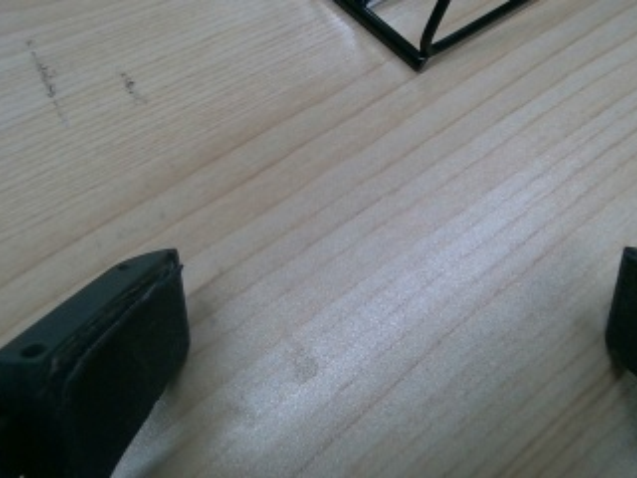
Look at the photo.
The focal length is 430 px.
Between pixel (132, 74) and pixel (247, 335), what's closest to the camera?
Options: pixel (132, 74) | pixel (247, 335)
pixel (247, 335)
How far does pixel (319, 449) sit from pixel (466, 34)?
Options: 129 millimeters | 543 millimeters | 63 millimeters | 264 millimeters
129 millimeters
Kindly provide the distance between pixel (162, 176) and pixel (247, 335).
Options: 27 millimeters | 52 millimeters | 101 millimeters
52 millimeters
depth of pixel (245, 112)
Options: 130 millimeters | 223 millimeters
130 millimeters
